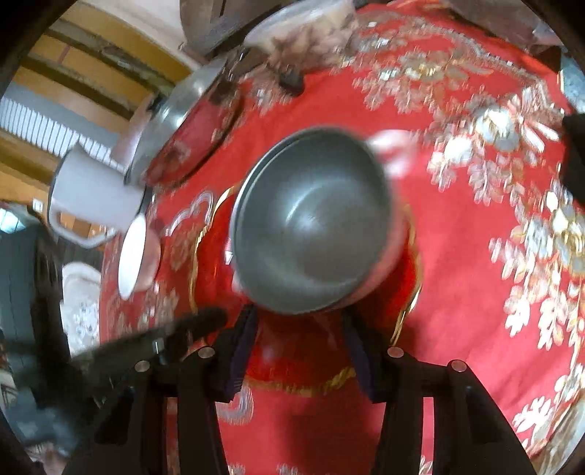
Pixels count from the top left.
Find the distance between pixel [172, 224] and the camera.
304 millimeters or so.
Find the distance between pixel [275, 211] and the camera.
144 millimeters or so.
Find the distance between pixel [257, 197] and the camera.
141 millimeters or so.
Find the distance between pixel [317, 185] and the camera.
137 millimeters or so.
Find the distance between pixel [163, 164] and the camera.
246 millimeters or so.
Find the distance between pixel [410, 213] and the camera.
136 millimeters or so.
